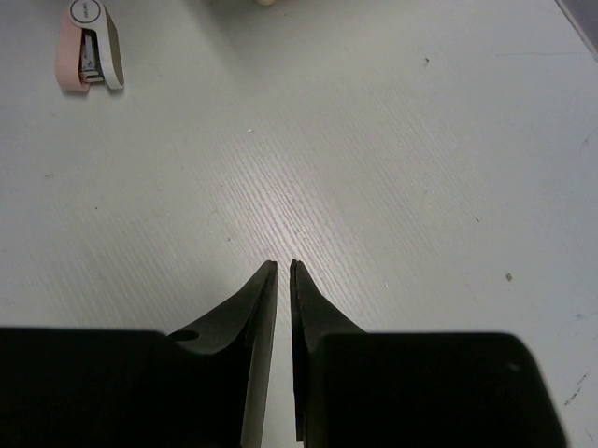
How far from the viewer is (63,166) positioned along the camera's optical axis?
0.270 m

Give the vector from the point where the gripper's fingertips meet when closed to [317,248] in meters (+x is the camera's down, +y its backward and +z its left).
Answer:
(-0.001, -0.140, -0.020)

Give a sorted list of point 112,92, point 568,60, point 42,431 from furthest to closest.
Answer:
point 568,60 > point 112,92 > point 42,431

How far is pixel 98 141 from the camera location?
0.277 m

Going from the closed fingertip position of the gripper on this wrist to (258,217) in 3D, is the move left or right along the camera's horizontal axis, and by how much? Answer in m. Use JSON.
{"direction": "left", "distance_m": 0.026}

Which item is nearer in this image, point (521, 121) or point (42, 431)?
point (42, 431)

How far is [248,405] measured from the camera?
3.12 inches

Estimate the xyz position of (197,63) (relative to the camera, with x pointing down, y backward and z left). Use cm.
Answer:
(-13.6, -29.9, 8.4)

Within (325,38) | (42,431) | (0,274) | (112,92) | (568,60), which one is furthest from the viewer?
(568,60)

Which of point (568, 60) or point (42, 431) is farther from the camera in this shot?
point (568, 60)

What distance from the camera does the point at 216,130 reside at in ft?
0.960

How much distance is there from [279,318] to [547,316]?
0.759 feet

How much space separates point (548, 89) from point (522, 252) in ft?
0.547

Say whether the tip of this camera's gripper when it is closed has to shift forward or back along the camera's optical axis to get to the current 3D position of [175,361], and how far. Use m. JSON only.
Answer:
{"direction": "back", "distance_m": 0.107}

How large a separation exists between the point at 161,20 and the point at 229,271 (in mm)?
216

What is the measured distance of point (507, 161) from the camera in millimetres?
331

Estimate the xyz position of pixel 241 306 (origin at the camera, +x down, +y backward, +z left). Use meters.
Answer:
(0.020, -0.097, 0.015)

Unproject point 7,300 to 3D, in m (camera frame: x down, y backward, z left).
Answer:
(0.049, -0.250, 0.202)

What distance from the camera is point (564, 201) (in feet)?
1.095

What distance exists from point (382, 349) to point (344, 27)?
13.86 inches

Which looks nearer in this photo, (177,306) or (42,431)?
(42,431)

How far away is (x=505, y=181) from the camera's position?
1.072 ft

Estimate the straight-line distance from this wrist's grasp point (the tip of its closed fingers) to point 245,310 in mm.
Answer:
55

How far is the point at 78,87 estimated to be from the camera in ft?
0.882

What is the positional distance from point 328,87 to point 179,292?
20.8 centimetres

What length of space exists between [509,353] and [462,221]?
306 mm

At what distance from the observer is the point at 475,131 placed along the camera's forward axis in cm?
33.0
